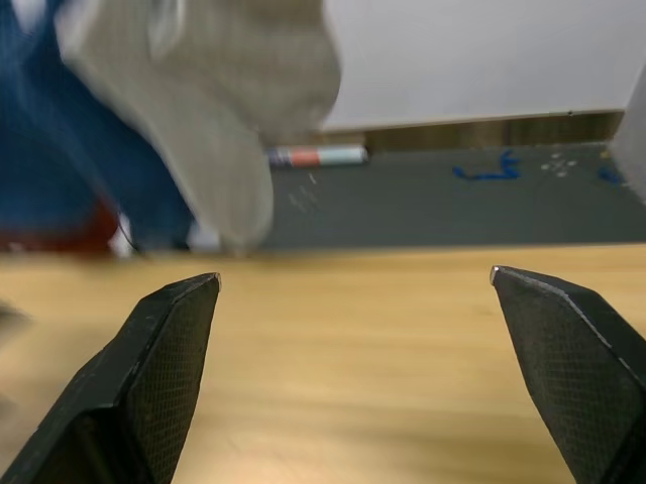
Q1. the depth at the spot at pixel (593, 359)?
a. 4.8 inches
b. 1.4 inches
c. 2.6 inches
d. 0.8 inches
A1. c

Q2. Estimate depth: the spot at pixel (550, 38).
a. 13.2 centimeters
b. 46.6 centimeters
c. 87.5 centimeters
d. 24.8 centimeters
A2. c

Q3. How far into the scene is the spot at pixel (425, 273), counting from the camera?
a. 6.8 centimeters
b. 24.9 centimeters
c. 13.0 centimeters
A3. b

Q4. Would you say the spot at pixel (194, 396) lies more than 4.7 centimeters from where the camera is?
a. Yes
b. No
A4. a

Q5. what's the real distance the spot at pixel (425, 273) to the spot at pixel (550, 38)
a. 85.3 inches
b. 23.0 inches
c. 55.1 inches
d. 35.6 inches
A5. d

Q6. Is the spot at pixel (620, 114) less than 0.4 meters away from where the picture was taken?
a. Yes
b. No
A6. b

